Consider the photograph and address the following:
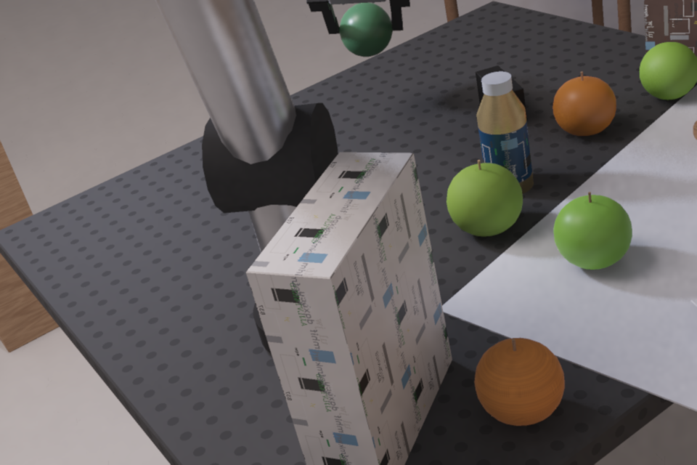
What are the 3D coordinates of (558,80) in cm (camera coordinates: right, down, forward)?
(27.3, -19.8, 124.0)

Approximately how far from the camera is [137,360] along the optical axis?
91.2 centimetres

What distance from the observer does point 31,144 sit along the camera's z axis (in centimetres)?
304.9

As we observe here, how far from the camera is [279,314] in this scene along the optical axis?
632 millimetres

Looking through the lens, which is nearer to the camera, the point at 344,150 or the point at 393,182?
the point at 393,182

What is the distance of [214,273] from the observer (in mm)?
1014

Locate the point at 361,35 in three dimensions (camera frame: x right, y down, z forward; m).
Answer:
(0.016, -0.241, 1.167)

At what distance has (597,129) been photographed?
107.8 centimetres

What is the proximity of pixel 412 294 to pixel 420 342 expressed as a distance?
4.6 centimetres

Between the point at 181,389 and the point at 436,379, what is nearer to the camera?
the point at 436,379

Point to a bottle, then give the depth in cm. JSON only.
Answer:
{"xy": [504, 128], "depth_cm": 98.0}

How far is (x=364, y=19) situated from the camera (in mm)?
1165

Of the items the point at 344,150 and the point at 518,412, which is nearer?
the point at 518,412

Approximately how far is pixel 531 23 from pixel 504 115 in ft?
1.636

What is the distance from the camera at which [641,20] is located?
9.502 feet

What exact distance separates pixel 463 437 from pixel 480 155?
45.4 cm

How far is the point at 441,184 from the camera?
107.6cm

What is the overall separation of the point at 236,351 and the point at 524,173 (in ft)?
1.182
